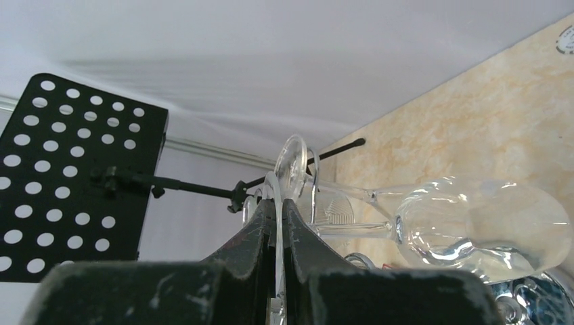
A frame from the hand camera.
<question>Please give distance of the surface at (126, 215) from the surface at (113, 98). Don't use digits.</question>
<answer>two hundred sixty-eight millimetres</answer>
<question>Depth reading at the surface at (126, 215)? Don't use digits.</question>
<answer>five hundred seventy-nine millimetres</answer>
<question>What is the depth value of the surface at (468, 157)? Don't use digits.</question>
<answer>four hundred sixty-five millimetres</answer>
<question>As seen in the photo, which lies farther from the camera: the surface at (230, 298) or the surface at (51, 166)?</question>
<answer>the surface at (51, 166)</answer>
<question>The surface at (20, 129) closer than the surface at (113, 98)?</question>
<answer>yes</answer>
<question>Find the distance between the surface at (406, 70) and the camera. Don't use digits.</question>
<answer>five hundred twenty-four millimetres</answer>
